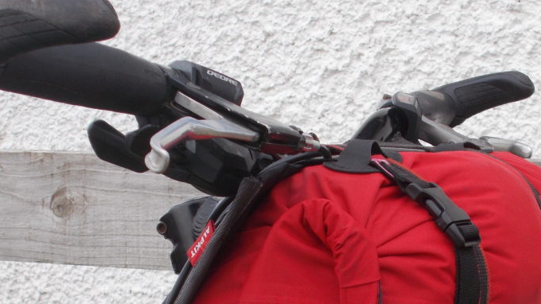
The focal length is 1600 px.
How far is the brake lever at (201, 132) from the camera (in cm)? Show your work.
Endpoints: (148, 169), (254, 131)
Real size: about 6.0 cm
Apparent size = sqrt((254 - 148)^2 + (169 - 131)^2) = 113 px
Depth = focal length * real size / apparent size = 1600 * 6.0 / 113 = 85.0 cm
